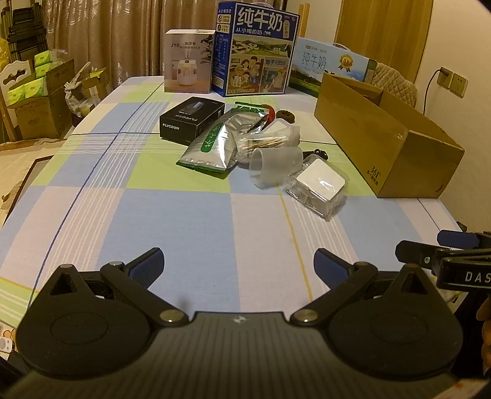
Suppose two grippers wait at opposite side edges of the image. Which one, left or right, has the shorter reach to the open cardboard box near (387, 138)?
right
Which side edge of the image, right or left, would the open cardboard box near (387, 138) reach first if pushed sideways along the shortest route out?
right
